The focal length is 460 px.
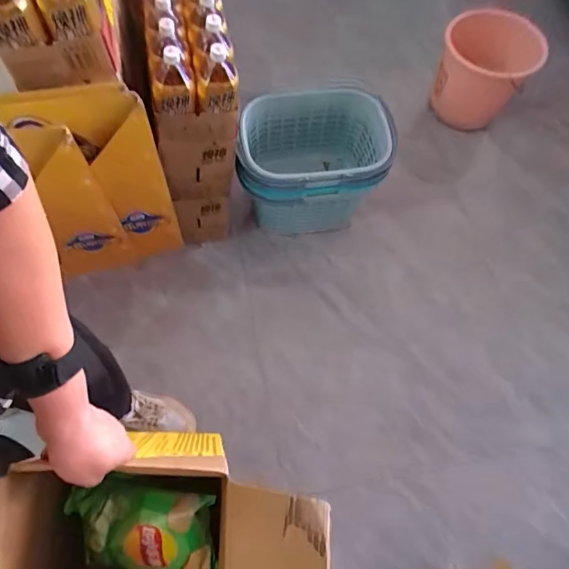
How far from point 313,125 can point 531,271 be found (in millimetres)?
772

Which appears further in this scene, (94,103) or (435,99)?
(435,99)

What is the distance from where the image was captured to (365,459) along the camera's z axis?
1246 millimetres

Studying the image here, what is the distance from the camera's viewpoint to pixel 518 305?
1364 millimetres

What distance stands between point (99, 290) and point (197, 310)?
0.311m

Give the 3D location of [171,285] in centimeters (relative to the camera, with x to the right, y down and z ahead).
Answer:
(-31.3, 0.2, 126.8)

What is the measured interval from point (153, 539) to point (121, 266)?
0.923 m

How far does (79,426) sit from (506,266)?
1316 millimetres

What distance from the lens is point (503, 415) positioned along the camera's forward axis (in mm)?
1287

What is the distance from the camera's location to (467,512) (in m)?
1.222

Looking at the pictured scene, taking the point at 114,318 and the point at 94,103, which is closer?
the point at 94,103

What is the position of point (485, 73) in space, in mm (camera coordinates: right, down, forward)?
(674, -710, 1576)

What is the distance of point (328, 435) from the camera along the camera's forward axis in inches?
49.85

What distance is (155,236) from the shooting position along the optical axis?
1229 millimetres

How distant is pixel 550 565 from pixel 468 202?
1.180m

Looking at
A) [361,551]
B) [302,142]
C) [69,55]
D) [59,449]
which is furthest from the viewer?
[302,142]

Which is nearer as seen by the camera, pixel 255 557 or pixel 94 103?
pixel 255 557

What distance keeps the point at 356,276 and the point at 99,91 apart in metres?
0.848

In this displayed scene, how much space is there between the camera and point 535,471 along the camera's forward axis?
4.109ft

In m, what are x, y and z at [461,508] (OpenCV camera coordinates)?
(0.455, 0.576, 1.226)

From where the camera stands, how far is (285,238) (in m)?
1.452

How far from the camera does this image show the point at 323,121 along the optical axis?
1347mm

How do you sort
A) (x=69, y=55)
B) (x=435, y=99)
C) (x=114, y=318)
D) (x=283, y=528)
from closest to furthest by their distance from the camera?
1. (x=283, y=528)
2. (x=69, y=55)
3. (x=114, y=318)
4. (x=435, y=99)
